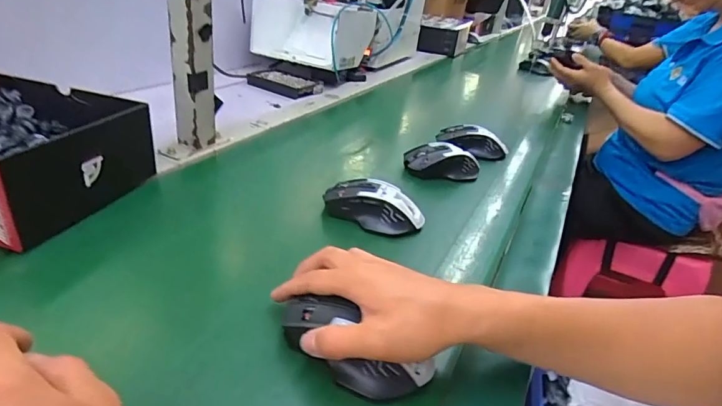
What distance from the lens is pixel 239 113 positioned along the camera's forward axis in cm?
79.5

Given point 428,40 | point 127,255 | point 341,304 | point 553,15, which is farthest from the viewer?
point 428,40

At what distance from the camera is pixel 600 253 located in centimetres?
110.6

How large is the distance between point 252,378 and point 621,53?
2.023 m

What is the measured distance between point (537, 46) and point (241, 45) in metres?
0.838

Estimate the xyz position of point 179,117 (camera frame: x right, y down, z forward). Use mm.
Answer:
(-243, -115, 593)

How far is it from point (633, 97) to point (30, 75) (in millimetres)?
1242

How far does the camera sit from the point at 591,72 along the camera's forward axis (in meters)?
1.100

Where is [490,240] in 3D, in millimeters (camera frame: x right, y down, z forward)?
(147, 42, 515)

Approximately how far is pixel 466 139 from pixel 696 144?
545 mm

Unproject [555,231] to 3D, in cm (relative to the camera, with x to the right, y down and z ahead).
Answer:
(23.1, 3.4, 53.9)

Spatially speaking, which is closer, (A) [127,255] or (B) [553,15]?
(A) [127,255]

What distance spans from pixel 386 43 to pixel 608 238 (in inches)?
28.81

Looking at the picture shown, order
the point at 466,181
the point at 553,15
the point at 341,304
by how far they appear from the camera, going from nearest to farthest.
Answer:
the point at 341,304
the point at 466,181
the point at 553,15

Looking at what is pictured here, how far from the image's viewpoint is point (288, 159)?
27.75 inches

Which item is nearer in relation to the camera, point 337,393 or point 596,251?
point 337,393

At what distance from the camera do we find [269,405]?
0.990 ft

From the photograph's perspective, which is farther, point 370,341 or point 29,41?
point 29,41

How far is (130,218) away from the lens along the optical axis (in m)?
0.465

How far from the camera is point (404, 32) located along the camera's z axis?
4.420 feet

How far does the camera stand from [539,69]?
4.821ft

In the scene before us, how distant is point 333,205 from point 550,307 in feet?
0.860

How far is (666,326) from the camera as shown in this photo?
31.0 centimetres
